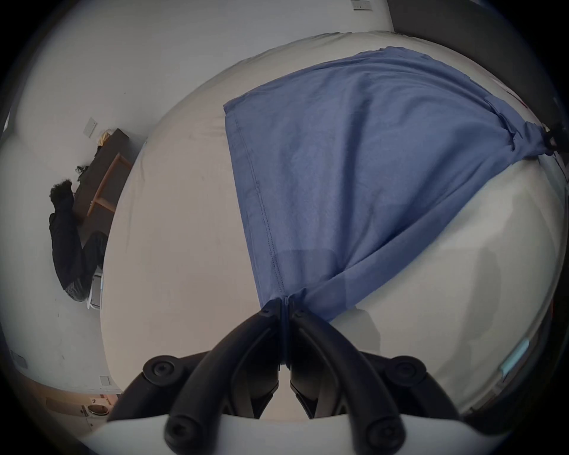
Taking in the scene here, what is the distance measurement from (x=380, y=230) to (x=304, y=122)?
0.590 feet

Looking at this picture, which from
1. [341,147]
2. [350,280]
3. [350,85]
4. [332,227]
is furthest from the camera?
[350,85]

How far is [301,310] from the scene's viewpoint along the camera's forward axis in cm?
8.8

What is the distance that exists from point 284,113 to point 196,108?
0.500 m

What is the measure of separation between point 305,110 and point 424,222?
8.67 inches

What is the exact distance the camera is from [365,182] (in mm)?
145

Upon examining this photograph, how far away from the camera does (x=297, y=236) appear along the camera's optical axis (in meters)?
0.147

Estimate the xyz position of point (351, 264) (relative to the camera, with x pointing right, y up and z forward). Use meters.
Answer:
(0.053, -0.029, 0.123)

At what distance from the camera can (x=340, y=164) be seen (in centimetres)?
15.4

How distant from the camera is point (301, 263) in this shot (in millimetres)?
136

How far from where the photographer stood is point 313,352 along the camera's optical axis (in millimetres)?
63

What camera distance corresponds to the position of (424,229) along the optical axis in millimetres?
110

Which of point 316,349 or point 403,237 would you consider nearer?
point 316,349

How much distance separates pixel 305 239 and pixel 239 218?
82mm

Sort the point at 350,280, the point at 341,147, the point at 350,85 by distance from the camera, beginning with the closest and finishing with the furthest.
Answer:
the point at 350,280, the point at 341,147, the point at 350,85

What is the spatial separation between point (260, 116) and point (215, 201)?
0.172m

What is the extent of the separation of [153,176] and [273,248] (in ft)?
1.442

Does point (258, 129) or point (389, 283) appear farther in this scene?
point (258, 129)

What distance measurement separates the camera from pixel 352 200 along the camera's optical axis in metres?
0.142

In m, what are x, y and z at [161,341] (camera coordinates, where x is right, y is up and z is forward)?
(-0.177, -0.162, 0.161)

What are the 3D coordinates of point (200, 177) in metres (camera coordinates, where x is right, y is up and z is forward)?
(-0.139, 0.083, 0.247)

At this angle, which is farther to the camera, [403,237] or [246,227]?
[246,227]

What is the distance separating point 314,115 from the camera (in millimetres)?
203
